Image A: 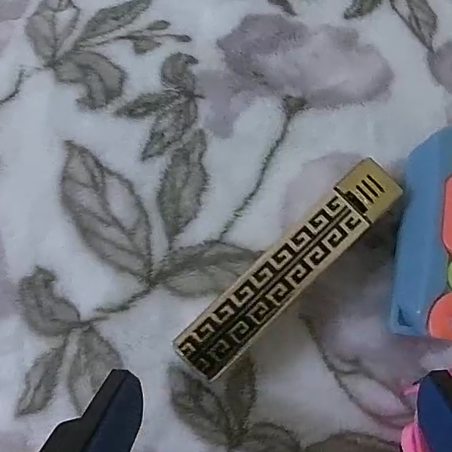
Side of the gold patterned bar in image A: right.
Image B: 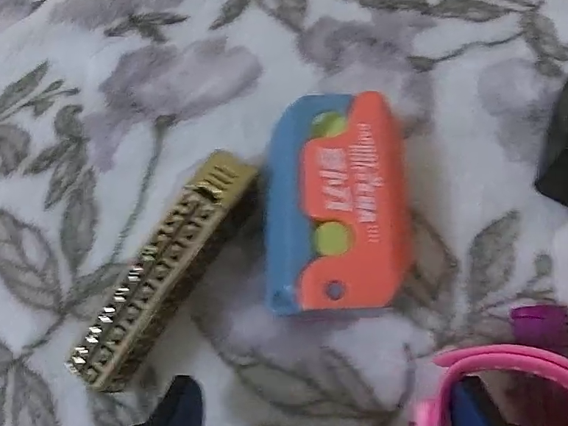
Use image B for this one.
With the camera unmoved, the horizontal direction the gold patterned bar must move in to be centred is right.
